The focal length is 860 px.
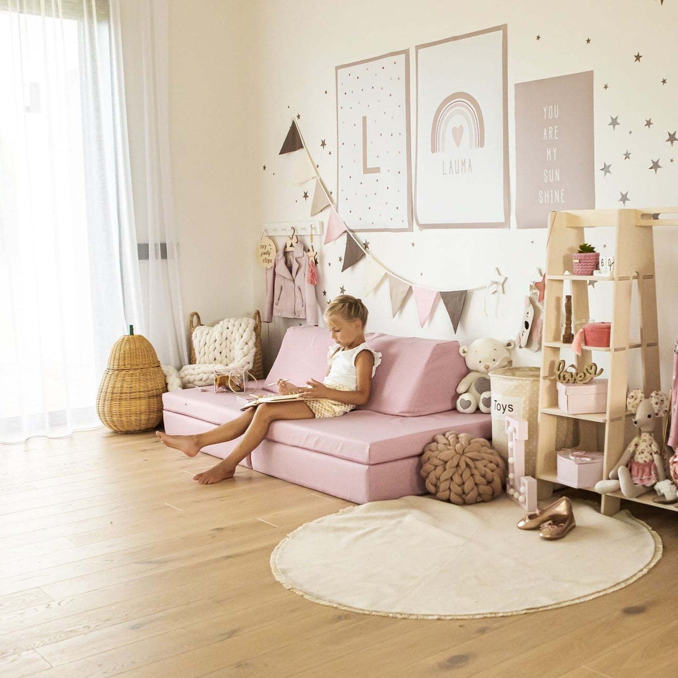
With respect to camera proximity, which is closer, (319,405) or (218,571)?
(218,571)

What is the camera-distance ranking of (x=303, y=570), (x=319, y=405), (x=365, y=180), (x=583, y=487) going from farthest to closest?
(x=365, y=180)
(x=319, y=405)
(x=583, y=487)
(x=303, y=570)

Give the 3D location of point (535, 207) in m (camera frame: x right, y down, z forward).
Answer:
(0.82, -0.55, 3.57)

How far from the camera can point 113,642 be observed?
219 cm

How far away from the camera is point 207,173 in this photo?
513 centimetres

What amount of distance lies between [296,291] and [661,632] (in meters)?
3.12

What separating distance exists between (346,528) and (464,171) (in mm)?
1757

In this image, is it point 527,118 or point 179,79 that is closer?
point 527,118

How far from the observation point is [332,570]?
8.56 feet

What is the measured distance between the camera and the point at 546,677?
195cm

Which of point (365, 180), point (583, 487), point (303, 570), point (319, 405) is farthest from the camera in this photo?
point (365, 180)

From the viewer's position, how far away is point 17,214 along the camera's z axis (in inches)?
175

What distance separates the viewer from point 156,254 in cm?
493

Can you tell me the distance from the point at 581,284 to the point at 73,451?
8.53 ft

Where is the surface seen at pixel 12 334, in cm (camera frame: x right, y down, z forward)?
(-169, -2, 446)

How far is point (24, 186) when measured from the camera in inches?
175

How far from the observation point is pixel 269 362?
17.3 feet

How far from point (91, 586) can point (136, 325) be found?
249 cm

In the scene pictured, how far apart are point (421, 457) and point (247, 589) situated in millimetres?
1093

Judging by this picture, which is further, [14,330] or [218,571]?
[14,330]

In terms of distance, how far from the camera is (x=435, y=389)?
375 centimetres

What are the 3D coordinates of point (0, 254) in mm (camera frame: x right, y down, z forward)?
(-1738, -434, 4420)

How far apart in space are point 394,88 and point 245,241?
5.09ft
